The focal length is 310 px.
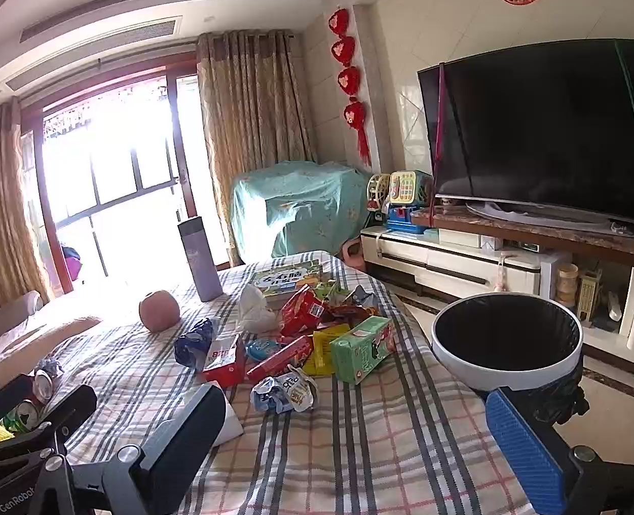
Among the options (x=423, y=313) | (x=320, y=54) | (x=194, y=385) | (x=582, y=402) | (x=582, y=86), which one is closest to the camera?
(x=582, y=402)

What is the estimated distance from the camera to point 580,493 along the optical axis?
3.4 centimetres

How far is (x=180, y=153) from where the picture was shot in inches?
90.57

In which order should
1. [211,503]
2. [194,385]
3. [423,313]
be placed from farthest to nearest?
[423,313]
[194,385]
[211,503]

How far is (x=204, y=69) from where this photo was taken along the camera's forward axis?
2.085 m

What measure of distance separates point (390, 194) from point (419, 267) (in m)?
0.479

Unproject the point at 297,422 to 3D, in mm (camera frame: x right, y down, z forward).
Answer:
(-23, 164, 280)

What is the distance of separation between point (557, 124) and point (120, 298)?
2.306m

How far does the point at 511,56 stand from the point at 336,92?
5.091ft

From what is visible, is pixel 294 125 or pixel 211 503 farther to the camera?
pixel 294 125

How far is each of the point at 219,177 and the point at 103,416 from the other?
7.394 ft

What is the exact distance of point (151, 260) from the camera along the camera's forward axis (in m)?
3.173

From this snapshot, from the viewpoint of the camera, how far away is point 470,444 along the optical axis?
7.88 inches

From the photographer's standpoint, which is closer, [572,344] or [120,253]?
[572,344]

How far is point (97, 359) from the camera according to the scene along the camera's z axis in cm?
49.0

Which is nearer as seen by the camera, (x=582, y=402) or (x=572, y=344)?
(x=582, y=402)

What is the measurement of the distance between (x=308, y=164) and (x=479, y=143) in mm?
1472

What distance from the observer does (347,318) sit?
0.453 metres

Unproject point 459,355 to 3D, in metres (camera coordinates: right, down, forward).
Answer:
(0.199, 0.135, 0.388)

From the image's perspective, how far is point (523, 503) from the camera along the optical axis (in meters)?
0.132

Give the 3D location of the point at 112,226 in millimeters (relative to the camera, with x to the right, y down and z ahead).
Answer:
(-2266, -408, 2906)

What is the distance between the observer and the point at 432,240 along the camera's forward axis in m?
1.432

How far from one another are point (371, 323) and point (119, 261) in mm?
3472
